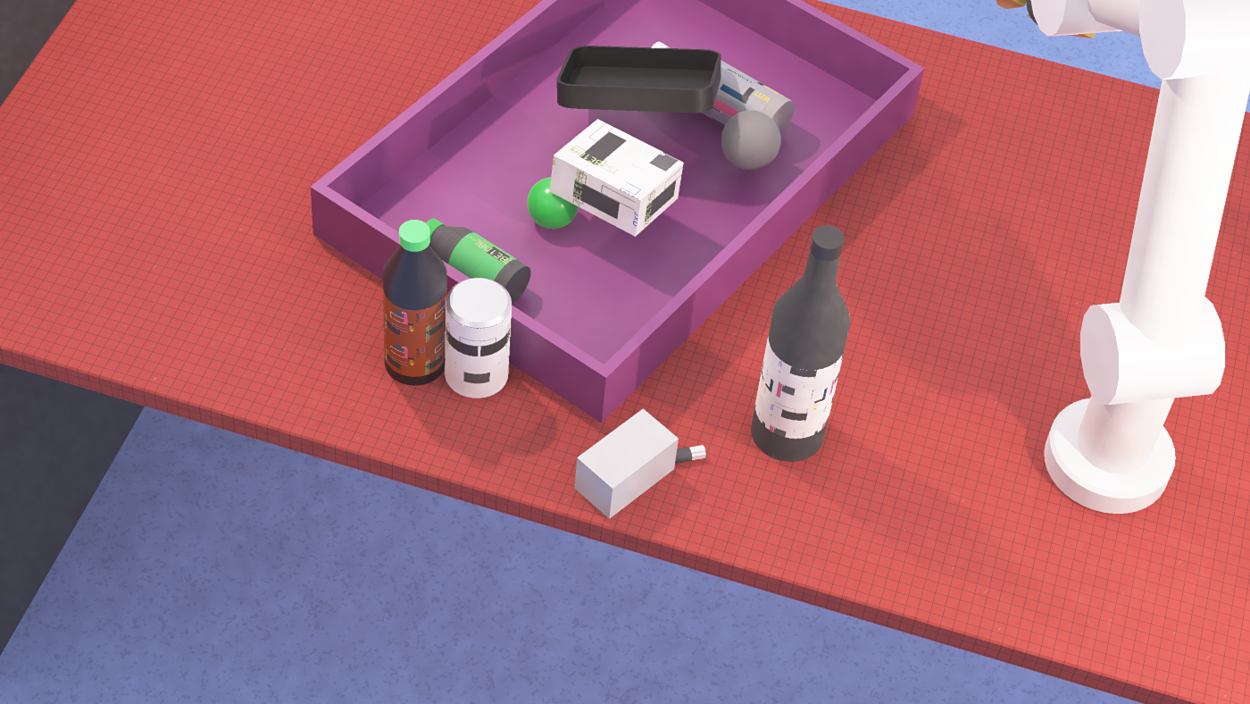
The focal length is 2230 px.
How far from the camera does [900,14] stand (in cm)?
392.9

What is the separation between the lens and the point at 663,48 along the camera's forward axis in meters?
2.542

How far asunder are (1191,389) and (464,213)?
81.3 cm

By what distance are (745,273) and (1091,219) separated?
0.420 meters

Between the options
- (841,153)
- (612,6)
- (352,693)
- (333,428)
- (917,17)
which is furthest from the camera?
(917,17)

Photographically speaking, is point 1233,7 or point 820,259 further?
point 820,259

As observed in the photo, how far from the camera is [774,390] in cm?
221.3

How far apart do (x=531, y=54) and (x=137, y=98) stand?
457 mm

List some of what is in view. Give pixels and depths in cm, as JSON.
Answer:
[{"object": "box", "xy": [616, 177], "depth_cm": 236.7}, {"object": "tray", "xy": [639, 79], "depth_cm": 252.2}]

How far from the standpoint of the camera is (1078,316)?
243.9cm

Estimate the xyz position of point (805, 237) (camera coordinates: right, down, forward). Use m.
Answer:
(0.202, -0.128, 2.486)

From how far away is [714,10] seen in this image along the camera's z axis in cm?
270.8

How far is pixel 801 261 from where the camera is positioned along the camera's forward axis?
2462 mm

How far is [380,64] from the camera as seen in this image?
2612mm

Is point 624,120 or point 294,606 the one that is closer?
point 624,120

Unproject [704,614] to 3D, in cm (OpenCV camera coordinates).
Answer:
(11.0, 36.6, 310.8)

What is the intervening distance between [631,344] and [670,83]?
0.379m

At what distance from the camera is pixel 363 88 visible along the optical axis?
2.584 meters
